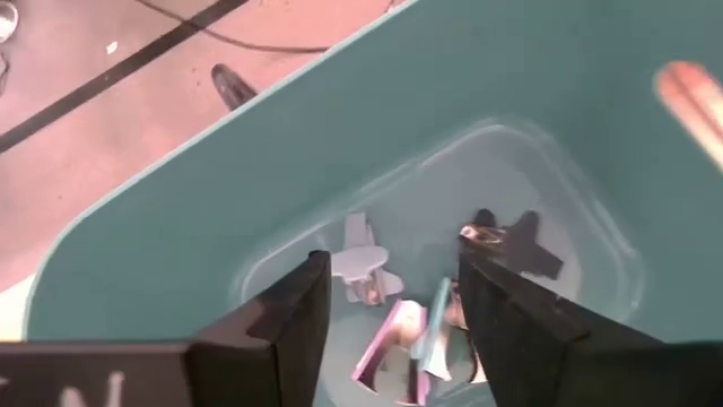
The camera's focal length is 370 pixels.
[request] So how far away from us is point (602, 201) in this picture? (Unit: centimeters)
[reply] 21.2cm
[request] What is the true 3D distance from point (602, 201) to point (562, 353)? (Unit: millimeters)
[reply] 188mm
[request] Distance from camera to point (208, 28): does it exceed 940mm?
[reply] yes
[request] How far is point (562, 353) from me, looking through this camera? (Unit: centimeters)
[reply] 6.0cm
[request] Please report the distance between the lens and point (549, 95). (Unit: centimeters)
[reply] 20.1cm
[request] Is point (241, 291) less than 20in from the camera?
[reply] yes
